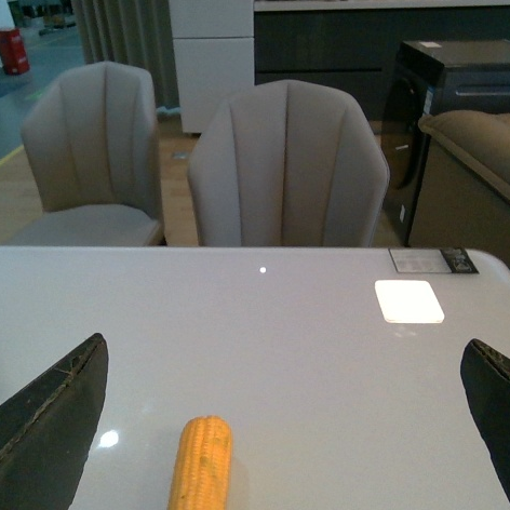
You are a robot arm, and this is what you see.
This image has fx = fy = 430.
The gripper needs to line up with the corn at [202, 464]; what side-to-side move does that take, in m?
left 0.049 metres
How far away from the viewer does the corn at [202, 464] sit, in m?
0.371 metres
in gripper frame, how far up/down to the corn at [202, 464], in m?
down 0.272 metres
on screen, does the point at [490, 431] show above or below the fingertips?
below
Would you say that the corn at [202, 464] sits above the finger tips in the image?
no
